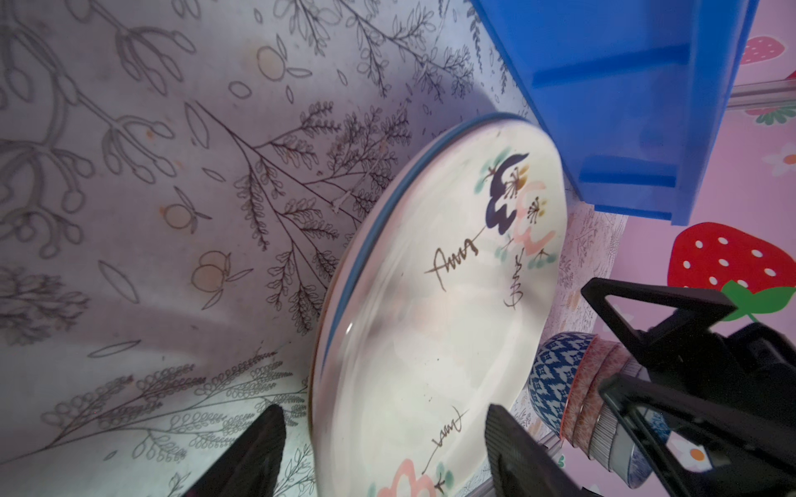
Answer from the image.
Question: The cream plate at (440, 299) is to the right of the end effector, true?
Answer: yes

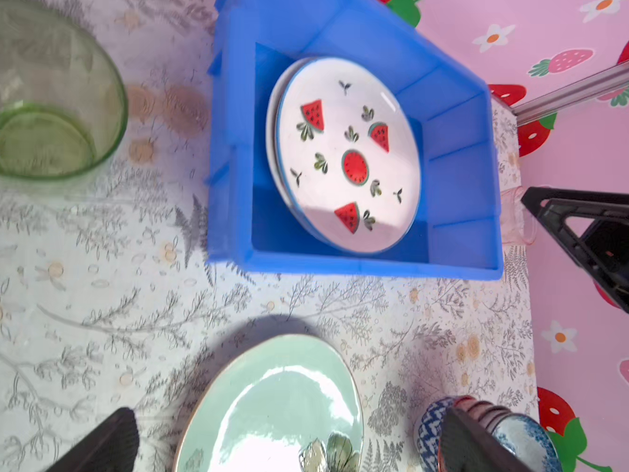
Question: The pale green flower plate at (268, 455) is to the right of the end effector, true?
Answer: no

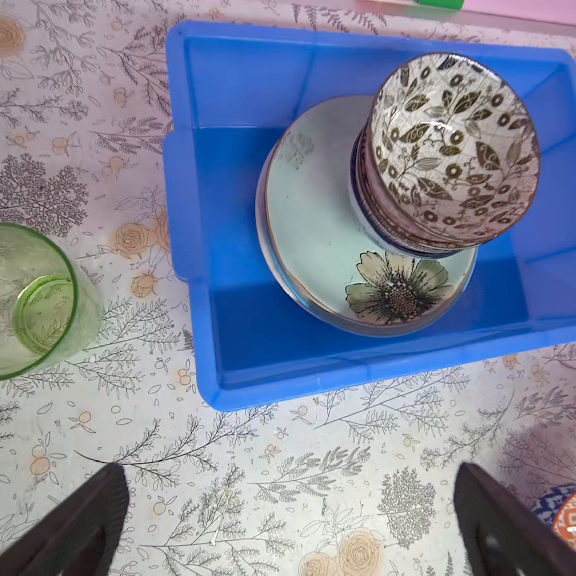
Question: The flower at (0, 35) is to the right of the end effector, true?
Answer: no

